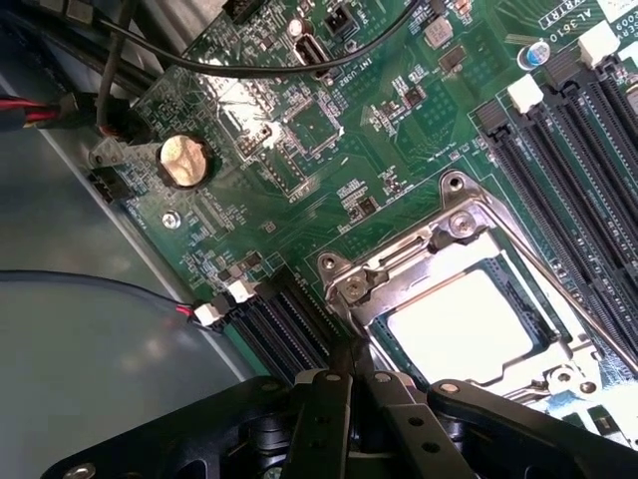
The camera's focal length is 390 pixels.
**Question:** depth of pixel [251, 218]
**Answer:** Depth: 6.3 inches.

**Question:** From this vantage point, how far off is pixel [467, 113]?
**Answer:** I'd say 5.1 inches.

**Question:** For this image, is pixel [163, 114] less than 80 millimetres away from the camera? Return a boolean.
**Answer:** false

